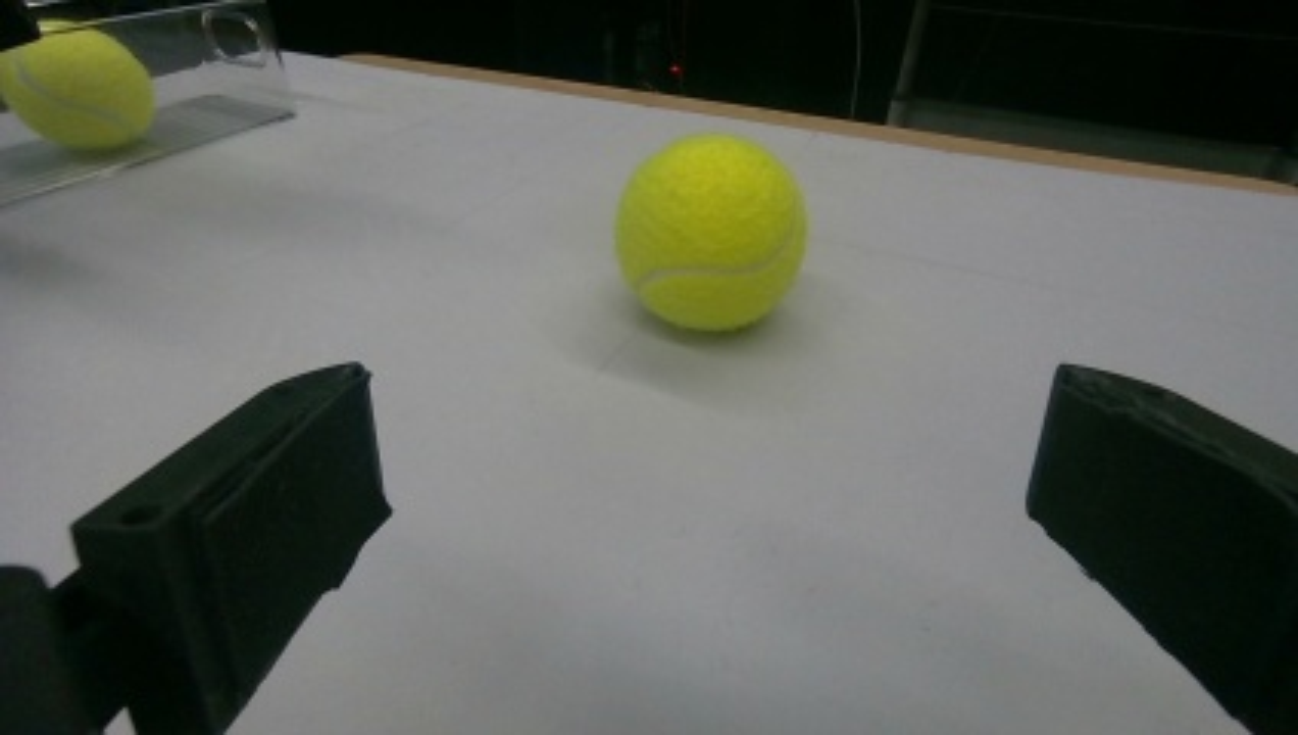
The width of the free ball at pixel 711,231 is 6.2 cm.
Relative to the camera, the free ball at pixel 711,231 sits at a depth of 20.2 cm.
